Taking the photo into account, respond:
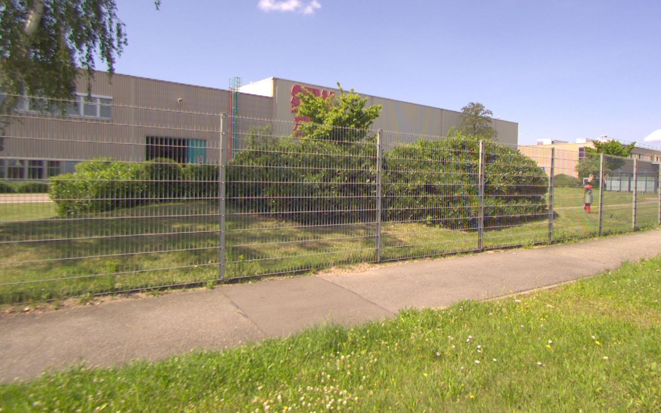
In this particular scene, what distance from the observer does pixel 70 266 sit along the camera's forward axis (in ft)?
19.1

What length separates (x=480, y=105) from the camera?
217 feet

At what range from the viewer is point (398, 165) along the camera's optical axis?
33.9ft

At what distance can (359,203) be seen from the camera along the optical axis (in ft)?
31.1

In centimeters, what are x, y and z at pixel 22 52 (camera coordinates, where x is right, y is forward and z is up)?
(-444, 664, 216)

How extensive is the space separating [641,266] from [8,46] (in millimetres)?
10009

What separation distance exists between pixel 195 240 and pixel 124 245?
1.03 meters

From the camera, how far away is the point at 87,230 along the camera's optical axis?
735 cm

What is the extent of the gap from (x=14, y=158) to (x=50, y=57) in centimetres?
3552

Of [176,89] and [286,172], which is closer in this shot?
[286,172]

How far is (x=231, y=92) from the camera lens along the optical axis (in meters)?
46.8

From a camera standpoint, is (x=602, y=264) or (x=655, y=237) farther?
(x=655, y=237)

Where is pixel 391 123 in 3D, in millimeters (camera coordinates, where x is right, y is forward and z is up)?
(8698, 61778, 11325)

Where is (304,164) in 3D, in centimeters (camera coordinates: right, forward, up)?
(-56, 1002, 91)

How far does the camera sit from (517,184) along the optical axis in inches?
480

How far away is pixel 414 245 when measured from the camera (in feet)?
27.4

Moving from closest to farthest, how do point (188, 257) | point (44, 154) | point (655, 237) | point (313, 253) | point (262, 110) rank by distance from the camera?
point (188, 257) → point (313, 253) → point (655, 237) → point (44, 154) → point (262, 110)

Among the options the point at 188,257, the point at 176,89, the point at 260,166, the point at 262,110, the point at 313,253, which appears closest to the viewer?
the point at 188,257

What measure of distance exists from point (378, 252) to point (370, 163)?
3651 mm

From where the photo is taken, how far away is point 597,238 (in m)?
10.8

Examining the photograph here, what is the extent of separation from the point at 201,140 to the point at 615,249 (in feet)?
137

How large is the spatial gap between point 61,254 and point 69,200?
4463 millimetres
